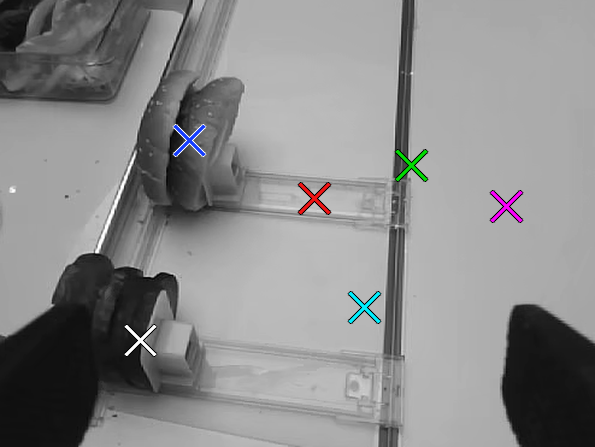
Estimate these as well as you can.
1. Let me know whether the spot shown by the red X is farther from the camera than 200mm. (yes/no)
yes
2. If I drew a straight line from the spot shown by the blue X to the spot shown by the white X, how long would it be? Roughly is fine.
~117mm
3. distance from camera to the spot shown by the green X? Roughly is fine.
~421mm
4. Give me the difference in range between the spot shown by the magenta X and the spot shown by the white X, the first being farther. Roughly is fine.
~98mm
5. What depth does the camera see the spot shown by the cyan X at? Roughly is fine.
~364mm
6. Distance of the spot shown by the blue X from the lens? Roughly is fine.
~345mm
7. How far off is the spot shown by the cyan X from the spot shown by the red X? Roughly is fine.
~88mm
